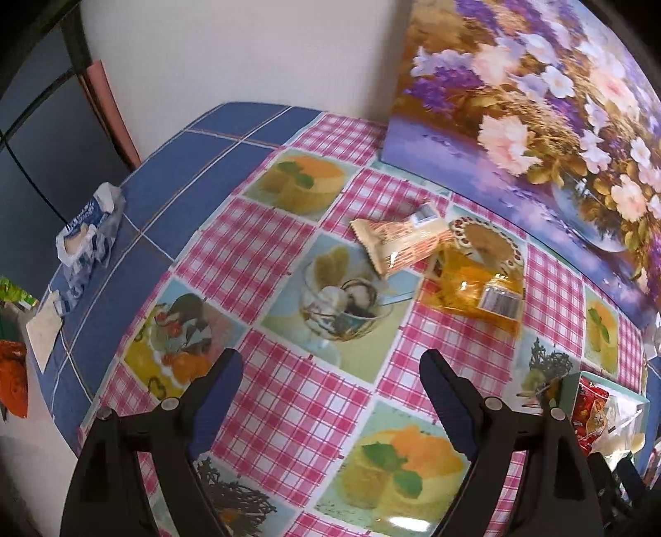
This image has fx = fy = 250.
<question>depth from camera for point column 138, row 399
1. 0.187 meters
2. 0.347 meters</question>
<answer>1. 0.187 meters</answer>
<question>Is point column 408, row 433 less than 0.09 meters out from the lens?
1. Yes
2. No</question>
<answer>2. No</answer>
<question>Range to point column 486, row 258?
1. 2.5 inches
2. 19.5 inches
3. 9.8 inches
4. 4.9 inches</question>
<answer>3. 9.8 inches</answer>
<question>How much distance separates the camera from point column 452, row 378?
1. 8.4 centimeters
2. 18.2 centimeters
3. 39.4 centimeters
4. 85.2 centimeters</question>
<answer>1. 8.4 centimeters</answer>
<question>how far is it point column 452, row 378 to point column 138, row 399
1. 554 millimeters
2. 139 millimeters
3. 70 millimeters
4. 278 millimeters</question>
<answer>4. 278 millimeters</answer>
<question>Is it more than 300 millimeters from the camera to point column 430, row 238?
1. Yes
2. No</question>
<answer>2. No</answer>
